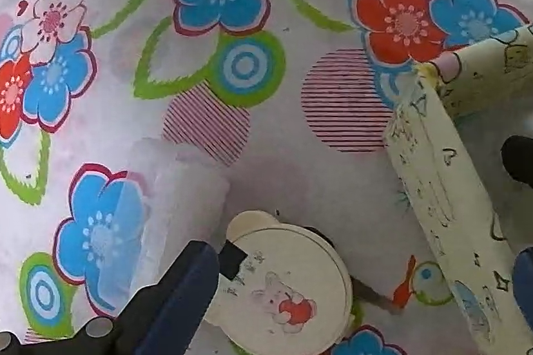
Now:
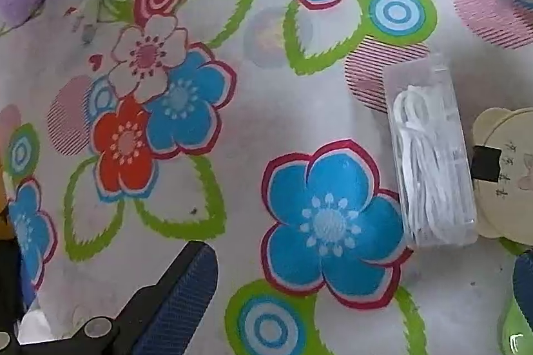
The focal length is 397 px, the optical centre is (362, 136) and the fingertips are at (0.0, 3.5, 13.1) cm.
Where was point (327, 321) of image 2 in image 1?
[78, 311]
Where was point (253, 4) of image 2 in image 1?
[140, 6]
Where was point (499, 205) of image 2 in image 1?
[226, 302]
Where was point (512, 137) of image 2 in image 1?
[263, 248]
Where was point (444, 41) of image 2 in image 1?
[269, 116]
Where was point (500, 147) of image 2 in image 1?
[247, 252]
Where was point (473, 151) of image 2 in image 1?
[224, 242]
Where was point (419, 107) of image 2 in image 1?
[166, 188]
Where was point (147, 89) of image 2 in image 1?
[39, 53]
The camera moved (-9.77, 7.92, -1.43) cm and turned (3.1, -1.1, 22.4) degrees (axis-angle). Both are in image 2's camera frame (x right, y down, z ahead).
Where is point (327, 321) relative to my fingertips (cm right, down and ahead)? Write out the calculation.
Same point in image 1: (78, 311)
Lens distortion: too large to triangulate
Depth ≈ 19.0 cm
Right of the camera ≈ -1.8 cm
Down from the camera ≈ 9.6 cm
From the fingertips = (right, down, depth) - fingertips = (-1.8, 9.6, 19.0) - (0.0, 3.5, 13.1) = (-1.8, 6.1, 5.9) cm
If I closed now, would that point be between the fingertips? no
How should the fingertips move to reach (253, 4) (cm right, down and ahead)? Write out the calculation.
Same point in image 1: (140, 6)
Lens distortion: too large to triangulate
Depth ≈ 25.8 cm
Right of the camera ≈ -7.6 cm
Down from the camera ≈ -9.2 cm
From the fingertips = (right, down, depth) - fingertips = (-7.6, -9.2, 25.8) - (0.0, 3.5, 13.1) = (-7.6, -12.7, 12.7) cm
If I closed now, would that point be between the fingertips? no
